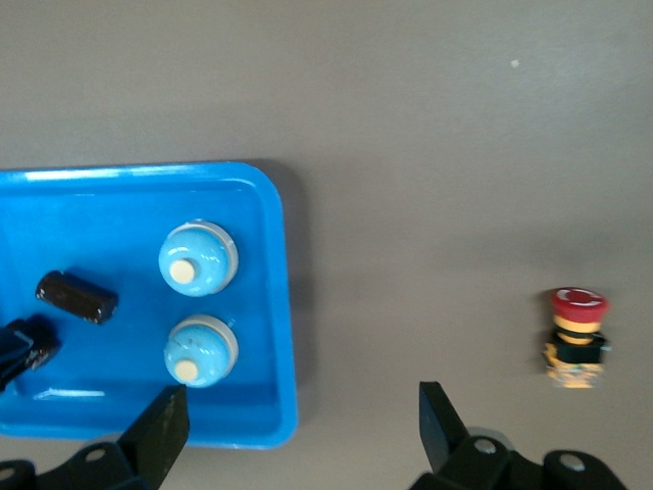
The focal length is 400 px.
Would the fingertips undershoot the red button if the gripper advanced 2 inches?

yes

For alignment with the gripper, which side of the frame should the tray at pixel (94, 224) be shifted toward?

right

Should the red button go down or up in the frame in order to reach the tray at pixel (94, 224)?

up

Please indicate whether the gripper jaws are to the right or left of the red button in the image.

left

